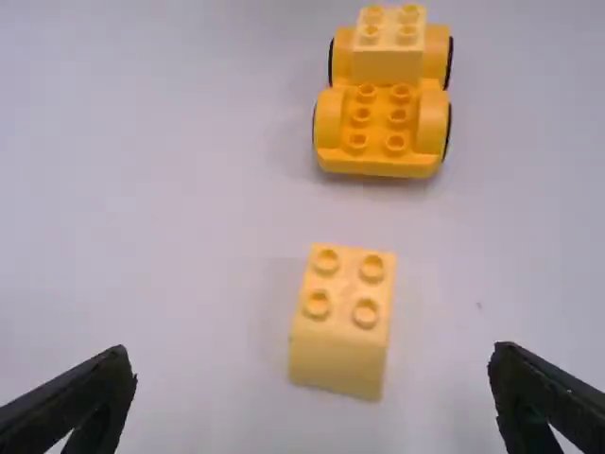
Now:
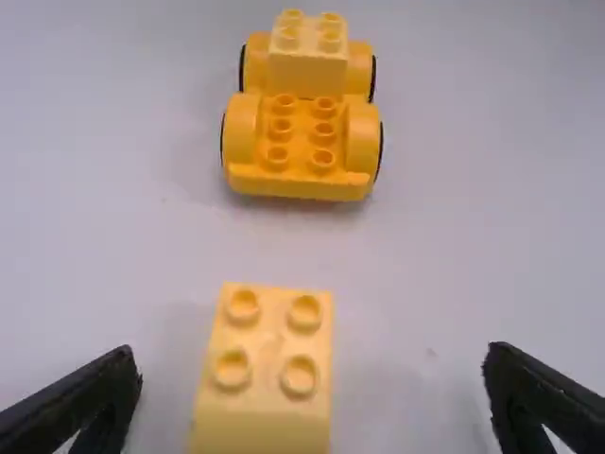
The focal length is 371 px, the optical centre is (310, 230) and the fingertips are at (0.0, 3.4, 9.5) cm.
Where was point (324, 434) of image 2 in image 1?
[382, 354]
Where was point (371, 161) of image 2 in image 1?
[439, 143]
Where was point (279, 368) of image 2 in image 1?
[352, 305]
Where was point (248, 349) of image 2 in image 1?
[330, 291]
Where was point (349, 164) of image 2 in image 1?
[418, 146]
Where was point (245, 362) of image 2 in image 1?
[327, 300]
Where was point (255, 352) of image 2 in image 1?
[335, 293]
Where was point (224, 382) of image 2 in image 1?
[312, 312]
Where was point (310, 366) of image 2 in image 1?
[375, 306]
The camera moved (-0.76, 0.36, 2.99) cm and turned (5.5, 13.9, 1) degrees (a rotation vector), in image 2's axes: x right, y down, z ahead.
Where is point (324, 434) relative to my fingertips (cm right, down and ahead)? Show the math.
Same point in image 1: (382, 354)
Lens distortion: small
Without the rotation = (382, 354) rotated by (-5.5, -13.9, -1) degrees = (295, 392)
Shift in y = 392 - 434 = -42 px
Pixels from centre = 392 - 230 = 162 px
Depth = (focal length × move down - pixels from centre × move ahead) / shift = (371 × 0.36 - 162 × 2.99) / (-42) = (133.56 - 484.38) / (-42) = -350.82 / (-42) = 8.4 cm
Right of the camera = (x - centre x) × depth / focal length = (324 - 310) × 8.4 / 371 = 0.3 cm
Down from the camera = (y - centre y) × depth / focal length = (434 - 230) × 8.4 / 371 = 4.6 cm
Offset = (right, down, depth) - fingertips = (0.3, 4.6, 8.4) - (0.0, 3.4, 9.5) = (0.3, 1.2, -1.1) cm
Is that point where the fingertips would close? yes
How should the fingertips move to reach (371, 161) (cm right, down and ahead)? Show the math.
Same point in image 1: (439, 143)
Lens distortion: small
Without the rotation = (439, 143) rotated by (-5.5, -13.9, -1) degrees = (342, 182)
Shift in x = 342 - 371 = -29 px
Pixels from centre = 342 - 310 = 32 px
Depth = (focal length × move right - pixels from centre × move ahead) / shift = (371 × (-0.76) - 32 × 2.99) / (-29) = (-281.96 - 95.68) / (-29) = -377.64 / (-29) = 13.0 cm
Right of the camera = (x - centre x) × depth / focal length = (371 - 310) × 13.0 / 371 = 2.1 cm
Down from the camera = (y - centre y) × depth / focal length = (161 - 230) × 13.0 / 371 = -2.4 cm
Offset = (right, down, depth) - fingertips = (2.1, -2.4, 13.0) - (0.0, 3.4, 9.5) = (2.1, -5.8, 3.5) cm
Is that point where the fingertips would close? no
